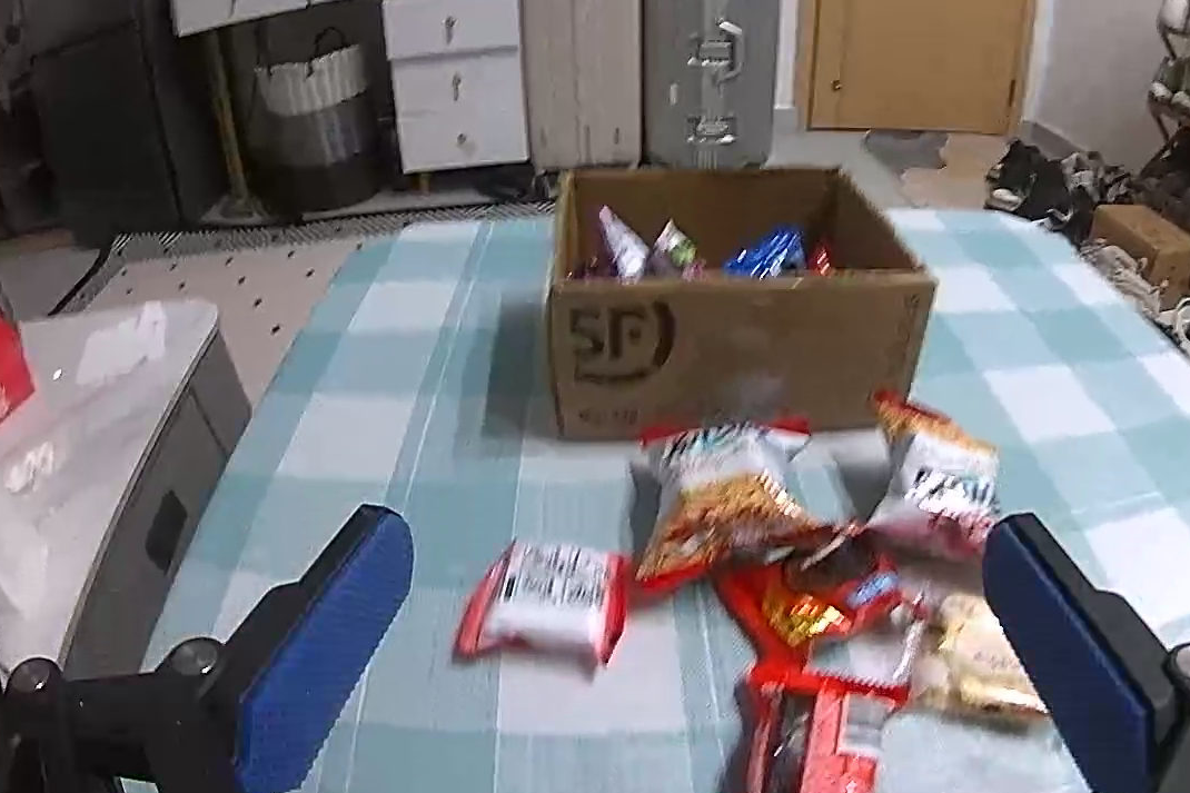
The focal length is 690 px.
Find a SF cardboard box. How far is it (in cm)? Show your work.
Location: (712, 347)
Opposite edges: (546, 305), (932, 301)
Apparent size = √((932 − 546)² + (305 − 301)²) = 386 px
True size ≈ 20.3 cm
Distance = focal length × true size / apparent size = 690 × 20.3 / 386 = 36.3 cm
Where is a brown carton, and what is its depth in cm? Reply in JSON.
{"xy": [1150, 237], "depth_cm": 131.9}
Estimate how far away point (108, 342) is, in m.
0.583
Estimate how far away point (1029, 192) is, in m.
1.737
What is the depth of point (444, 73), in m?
1.549
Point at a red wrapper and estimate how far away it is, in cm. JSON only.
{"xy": [804, 769], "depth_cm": 21.2}
